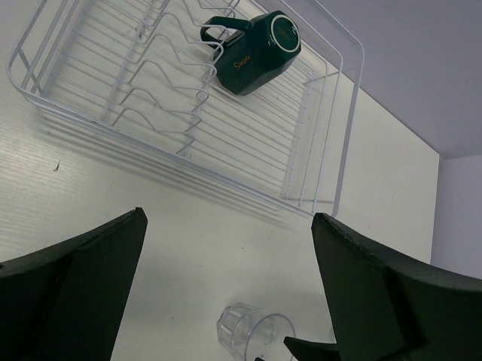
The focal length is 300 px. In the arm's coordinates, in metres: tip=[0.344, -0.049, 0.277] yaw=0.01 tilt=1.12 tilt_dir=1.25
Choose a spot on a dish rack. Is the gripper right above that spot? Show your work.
Dish rack: at (123, 69)
Where the gripper would land: (117, 219)
Error right in the image ~ -0.008 m (measured in the arm's xy plane; from this camera angle, the point appears right of the landing spot)
Error up in the image ~ 0.195 m
Image right, in the arm's axes = (cos(yaw), sin(yaw)) = (cos(0.01), sin(0.01)) = (1.000, 0.010)
Image up, in the arm's axes = (-sin(yaw), cos(yaw)) = (-0.010, 1.000)
Move = error right * image right + error up * image up = -0.008 * (1.000, 0.010) + 0.195 * (-0.010, 1.000) = (-0.010, 0.195) m
New position = tip + move = (0.344, -0.049) + (-0.010, 0.195) = (0.334, 0.146) m
Distance to move = sqrt((-0.010)**2 + 0.195**2) = 0.195 m
Lined up (within 0.02 m)? 0.195 >= 0.02, so no
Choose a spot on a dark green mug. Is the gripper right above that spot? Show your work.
Dark green mug: at (265, 45)
Where the gripper would land: (117, 219)
Error right in the image ~ 0.128 m
Error up in the image ~ 0.212 m
Image right, in the arm's axes = (cos(yaw), sin(yaw)) = (cos(0.01), sin(0.01)) = (1.000, 0.010)
Image up, in the arm's axes = (-sin(yaw), cos(yaw)) = (-0.010, 1.000)
Move = error right * image right + error up * image up = 0.128 * (1.000, 0.010) + 0.212 * (-0.010, 1.000) = (0.126, 0.213) m
New position = tip + move = (0.344, -0.049) + (0.126, 0.213) = (0.470, 0.164) m
Distance to move = sqrt(0.126**2 + 0.213**2) = 0.247 m
Lined up (within 0.02 m)? 0.247 >= 0.02, so no
